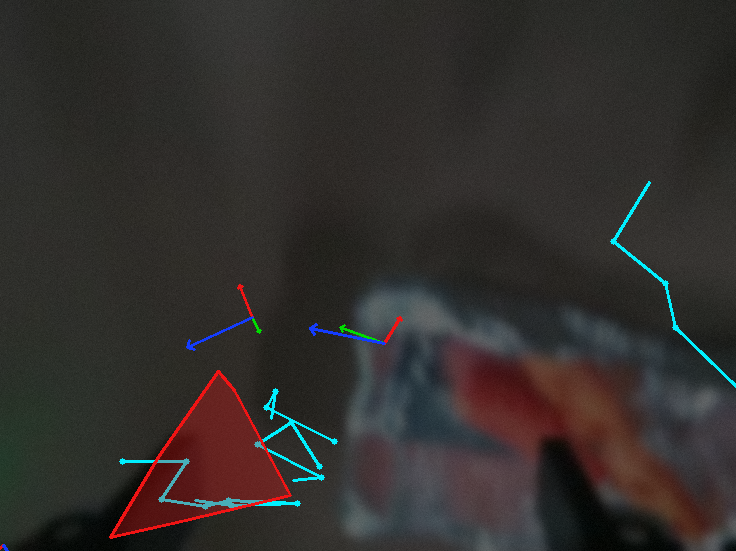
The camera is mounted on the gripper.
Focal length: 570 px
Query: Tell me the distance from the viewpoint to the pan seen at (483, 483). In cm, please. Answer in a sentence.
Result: I'd estimate 30.7 centimeters.
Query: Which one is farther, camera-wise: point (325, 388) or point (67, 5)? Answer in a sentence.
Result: My answer is point (325, 388).
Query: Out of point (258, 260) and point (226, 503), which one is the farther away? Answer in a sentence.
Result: Point (226, 503) is deeper.
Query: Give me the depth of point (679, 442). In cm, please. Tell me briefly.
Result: About 26.6 centimeters from the camera.
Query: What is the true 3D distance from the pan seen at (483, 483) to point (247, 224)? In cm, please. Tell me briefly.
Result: Best guess: 18.4 centimeters.
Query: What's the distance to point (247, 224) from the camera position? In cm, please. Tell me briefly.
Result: Estimated at 26.7 centimeters.
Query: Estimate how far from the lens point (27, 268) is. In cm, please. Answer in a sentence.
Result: The camera is 29.5 centimeters from point (27, 268).
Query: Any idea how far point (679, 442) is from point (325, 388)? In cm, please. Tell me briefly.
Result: approx 18.2 centimeters
